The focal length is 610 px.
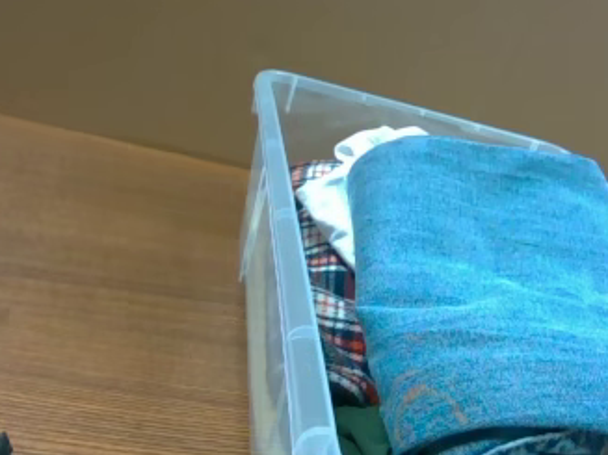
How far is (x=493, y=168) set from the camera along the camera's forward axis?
355 mm

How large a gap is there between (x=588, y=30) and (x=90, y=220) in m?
0.49

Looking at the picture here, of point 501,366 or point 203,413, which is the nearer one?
point 501,366

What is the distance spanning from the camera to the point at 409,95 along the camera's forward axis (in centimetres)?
60.4

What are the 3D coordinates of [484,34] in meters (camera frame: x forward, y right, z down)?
(0.579, 0.172, -0.184)

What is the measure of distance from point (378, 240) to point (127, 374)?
0.16m

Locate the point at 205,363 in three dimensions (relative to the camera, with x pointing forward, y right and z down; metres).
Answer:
(0.360, -0.059, 0.082)

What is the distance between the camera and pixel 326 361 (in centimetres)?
28.2

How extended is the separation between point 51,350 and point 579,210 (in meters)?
0.31

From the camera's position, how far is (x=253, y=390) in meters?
0.35

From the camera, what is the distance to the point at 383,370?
0.837 ft

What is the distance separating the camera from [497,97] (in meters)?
0.61

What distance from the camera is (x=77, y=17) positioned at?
1.768ft

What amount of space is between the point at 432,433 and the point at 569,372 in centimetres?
5.6

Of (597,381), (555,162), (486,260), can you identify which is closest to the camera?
(597,381)

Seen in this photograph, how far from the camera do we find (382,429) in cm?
24.3

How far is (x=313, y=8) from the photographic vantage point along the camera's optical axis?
0.55 meters

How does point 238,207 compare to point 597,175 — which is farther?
point 238,207

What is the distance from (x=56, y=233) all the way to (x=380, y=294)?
0.849 feet

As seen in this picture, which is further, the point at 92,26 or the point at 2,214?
the point at 92,26

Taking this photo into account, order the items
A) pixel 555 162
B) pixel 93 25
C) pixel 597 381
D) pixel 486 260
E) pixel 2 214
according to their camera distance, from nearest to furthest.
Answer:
pixel 597 381
pixel 486 260
pixel 555 162
pixel 2 214
pixel 93 25

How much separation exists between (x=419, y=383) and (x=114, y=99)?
45.0cm

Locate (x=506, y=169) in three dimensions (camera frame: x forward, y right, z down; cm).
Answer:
(35.6, 12.0, -3.4)
